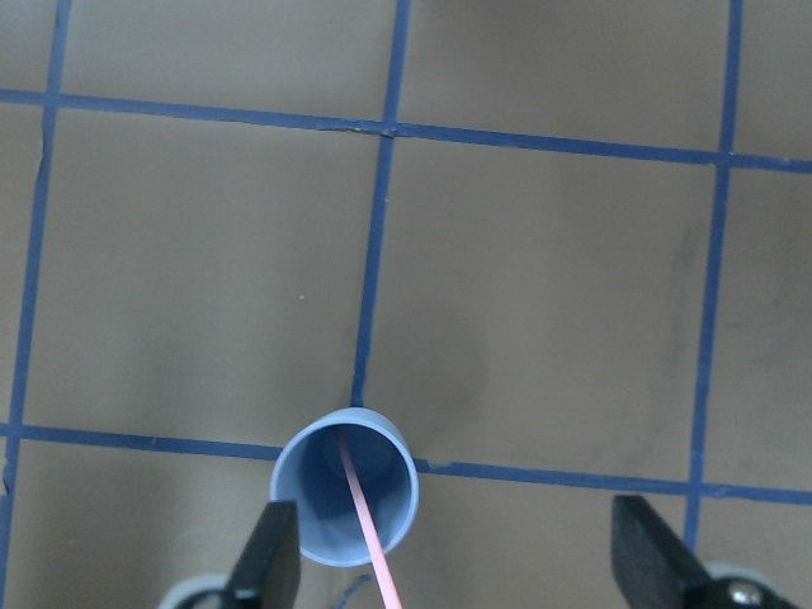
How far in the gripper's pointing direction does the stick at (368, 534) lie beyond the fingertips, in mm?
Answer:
approx. 153 mm
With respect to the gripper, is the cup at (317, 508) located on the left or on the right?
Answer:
left
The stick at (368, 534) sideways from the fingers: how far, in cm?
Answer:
left: 3.4 cm
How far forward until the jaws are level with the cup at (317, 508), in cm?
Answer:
approx. 19.6 cm
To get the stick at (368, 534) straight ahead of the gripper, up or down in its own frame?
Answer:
down
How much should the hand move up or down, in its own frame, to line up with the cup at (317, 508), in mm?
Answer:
down: 91 mm
